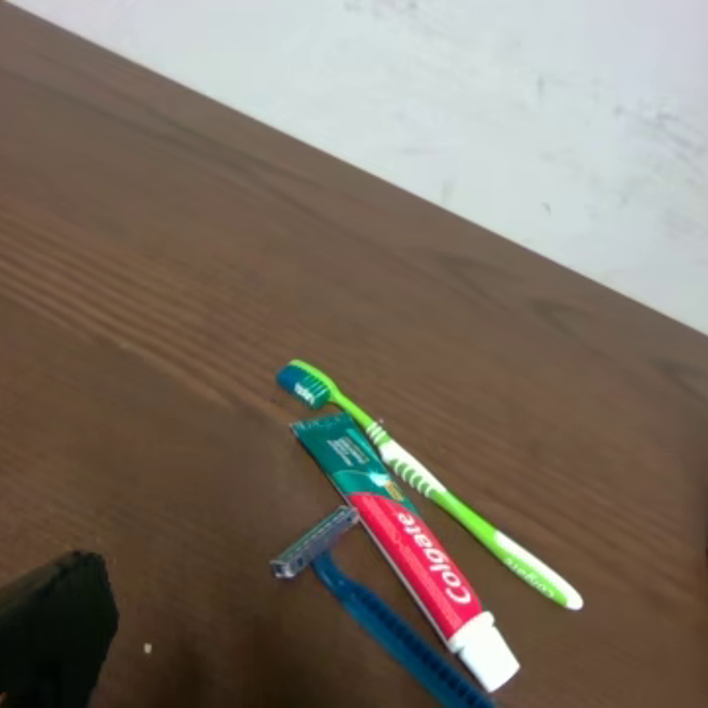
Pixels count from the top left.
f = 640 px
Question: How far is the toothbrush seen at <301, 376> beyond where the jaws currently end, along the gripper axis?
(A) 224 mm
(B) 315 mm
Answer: A

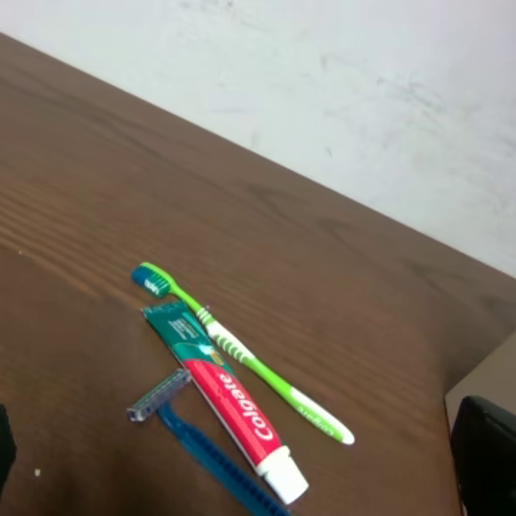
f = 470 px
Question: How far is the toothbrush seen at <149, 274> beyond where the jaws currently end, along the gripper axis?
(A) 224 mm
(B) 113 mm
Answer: A

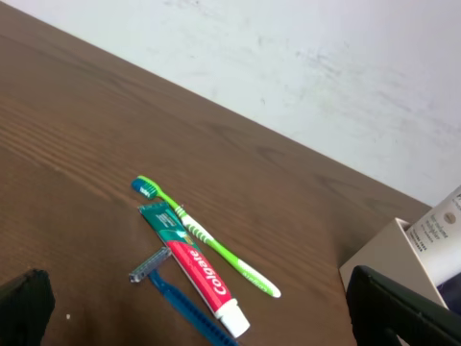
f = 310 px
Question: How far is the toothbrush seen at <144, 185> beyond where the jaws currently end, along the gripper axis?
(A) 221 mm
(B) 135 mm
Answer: A

